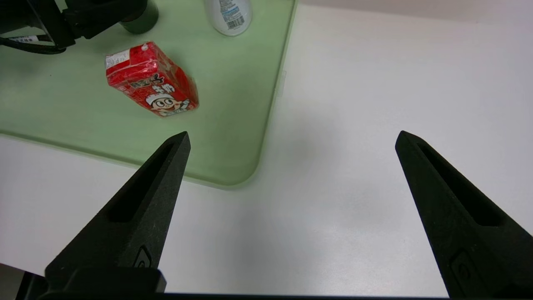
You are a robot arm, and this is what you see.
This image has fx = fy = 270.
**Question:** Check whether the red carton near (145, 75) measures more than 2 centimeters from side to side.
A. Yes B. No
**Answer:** A

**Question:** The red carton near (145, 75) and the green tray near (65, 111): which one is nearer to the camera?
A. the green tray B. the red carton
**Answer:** B

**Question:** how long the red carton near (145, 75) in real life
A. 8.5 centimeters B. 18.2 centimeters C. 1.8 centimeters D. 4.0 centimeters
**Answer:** A

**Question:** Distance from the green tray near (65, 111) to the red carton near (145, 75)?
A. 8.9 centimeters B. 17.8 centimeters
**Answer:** B

